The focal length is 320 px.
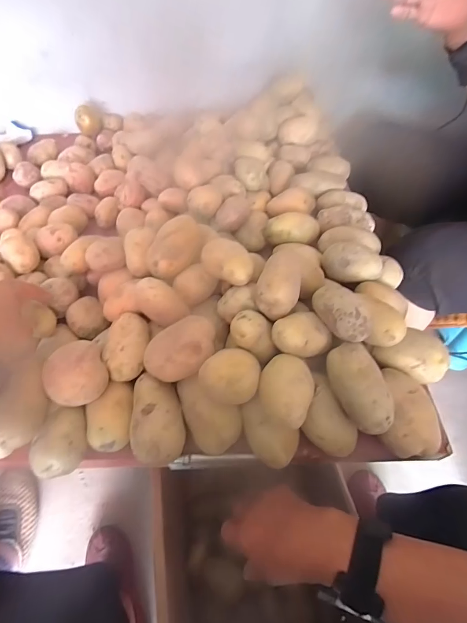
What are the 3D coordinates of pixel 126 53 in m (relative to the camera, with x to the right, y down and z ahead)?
(-0.228, -0.549, 0.690)

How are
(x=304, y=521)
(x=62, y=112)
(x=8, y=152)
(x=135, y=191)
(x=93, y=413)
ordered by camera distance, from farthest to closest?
(x=62, y=112) > (x=8, y=152) > (x=135, y=191) > (x=93, y=413) > (x=304, y=521)

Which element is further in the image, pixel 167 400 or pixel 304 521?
pixel 167 400

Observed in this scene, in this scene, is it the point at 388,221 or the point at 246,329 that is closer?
the point at 246,329

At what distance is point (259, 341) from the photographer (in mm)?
352

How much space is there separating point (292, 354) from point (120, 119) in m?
0.735

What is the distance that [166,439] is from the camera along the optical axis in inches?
12.52

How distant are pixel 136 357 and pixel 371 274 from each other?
12.38 inches

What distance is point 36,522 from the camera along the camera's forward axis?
662 millimetres

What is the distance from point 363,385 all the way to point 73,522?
69.1 centimetres

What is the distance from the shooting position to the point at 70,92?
2.403ft

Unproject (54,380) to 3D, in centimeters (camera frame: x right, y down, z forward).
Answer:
(-17.8, 6.8, 32.2)

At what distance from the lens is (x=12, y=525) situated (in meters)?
0.612

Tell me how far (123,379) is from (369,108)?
2.753 ft

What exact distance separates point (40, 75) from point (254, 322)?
0.777m

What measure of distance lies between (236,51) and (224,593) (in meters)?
1.063

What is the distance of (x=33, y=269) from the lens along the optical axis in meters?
0.474

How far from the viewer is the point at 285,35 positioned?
0.700m

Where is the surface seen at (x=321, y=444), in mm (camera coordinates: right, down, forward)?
(88, 134, 324)

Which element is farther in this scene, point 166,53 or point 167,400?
point 166,53

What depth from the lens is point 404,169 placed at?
0.767 m

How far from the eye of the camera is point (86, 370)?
0.330 metres

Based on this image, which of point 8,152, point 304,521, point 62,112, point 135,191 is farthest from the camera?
point 62,112
